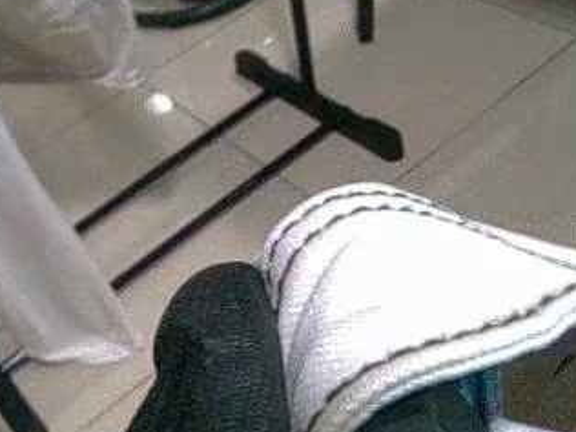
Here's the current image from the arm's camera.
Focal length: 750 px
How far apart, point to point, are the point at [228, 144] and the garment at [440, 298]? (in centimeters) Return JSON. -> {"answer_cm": 107.3}
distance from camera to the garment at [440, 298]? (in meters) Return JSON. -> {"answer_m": 0.073}
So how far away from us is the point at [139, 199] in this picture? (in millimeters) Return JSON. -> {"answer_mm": 1094}
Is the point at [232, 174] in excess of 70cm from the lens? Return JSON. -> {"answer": true}
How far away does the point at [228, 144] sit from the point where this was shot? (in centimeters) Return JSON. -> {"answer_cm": 113.4}
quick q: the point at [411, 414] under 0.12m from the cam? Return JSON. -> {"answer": true}
